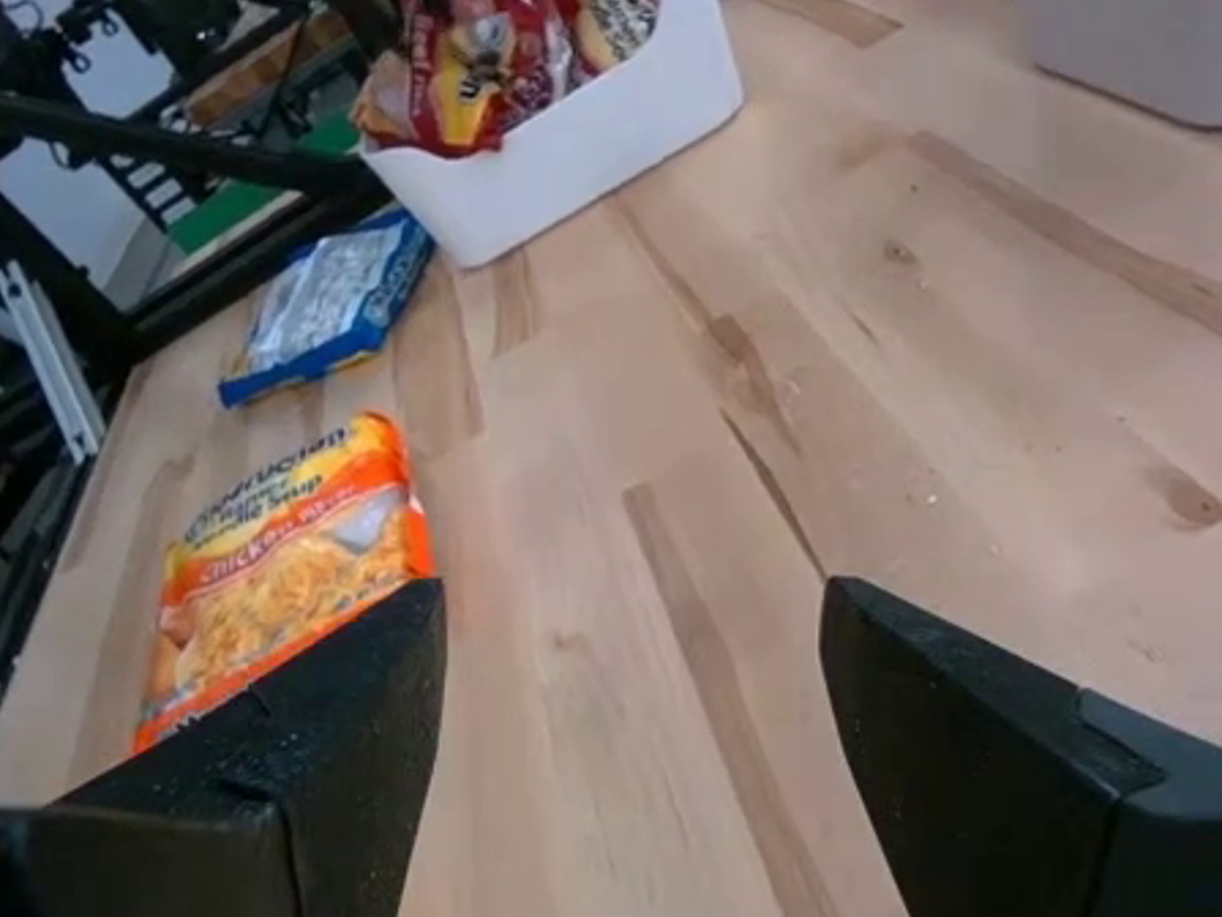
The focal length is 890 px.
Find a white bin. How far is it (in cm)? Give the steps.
Location: (486, 197)
Opposite edges: (414, 212), (726, 45)
Apparent span = √((726 - 414)² + (212 - 45)²) = 354 px
Actual span ≈ 17.5 cm
Depth = focal length · actual span / apparent span = 890 · 17.5 / 354 = 44.0 cm
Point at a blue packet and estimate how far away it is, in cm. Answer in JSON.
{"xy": [336, 298], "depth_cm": 49.8}
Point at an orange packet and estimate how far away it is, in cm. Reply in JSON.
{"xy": [306, 544], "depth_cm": 33.1}
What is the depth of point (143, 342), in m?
0.667
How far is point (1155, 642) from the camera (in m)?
0.190
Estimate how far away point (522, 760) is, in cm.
25.2
